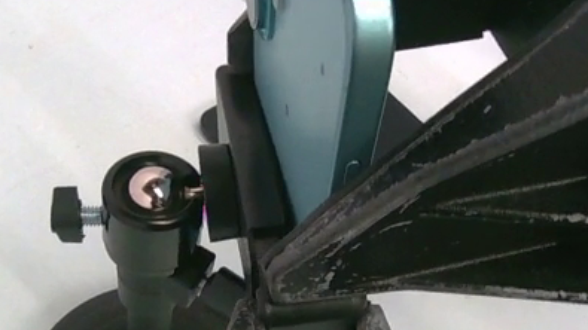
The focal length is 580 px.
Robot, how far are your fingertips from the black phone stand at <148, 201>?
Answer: The distance separating the black phone stand at <148, 201> from the fingertips is 70mm.
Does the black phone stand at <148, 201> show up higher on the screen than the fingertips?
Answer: Yes.
